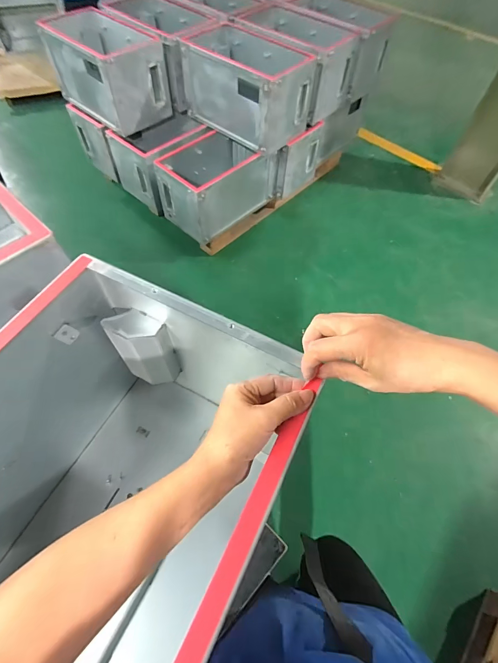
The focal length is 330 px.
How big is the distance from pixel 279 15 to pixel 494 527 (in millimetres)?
2461

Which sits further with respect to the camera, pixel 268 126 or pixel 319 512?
pixel 268 126

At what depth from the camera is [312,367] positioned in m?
0.284

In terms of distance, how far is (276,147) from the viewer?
157.7 centimetres

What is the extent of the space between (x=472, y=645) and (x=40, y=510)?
1.291m

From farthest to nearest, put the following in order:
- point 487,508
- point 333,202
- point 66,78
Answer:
point 333,202 > point 66,78 > point 487,508

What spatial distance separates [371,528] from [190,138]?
5.986 ft

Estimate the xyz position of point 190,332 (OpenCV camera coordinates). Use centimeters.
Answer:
(-7.8, 0.1, 44.5)

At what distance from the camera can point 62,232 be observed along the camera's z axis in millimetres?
1922

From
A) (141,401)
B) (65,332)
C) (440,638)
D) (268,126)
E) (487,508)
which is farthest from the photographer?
(268,126)

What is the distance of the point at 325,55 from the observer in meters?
1.463

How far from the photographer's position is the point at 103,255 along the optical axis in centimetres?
187.3

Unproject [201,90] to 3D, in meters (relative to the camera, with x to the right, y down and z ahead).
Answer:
(-0.221, -1.129, 1.563)

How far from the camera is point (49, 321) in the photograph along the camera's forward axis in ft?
1.285

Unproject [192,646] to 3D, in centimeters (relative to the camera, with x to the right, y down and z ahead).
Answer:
(-3.6, 20.2, 21.4)

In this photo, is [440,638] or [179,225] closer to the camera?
[440,638]

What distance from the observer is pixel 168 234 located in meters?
1.912

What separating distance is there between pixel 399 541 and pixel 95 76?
7.226ft

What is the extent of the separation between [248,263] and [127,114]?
88.5 centimetres

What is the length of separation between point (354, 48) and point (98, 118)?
1.283 meters

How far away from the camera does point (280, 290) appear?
1691mm

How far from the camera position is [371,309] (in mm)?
1714
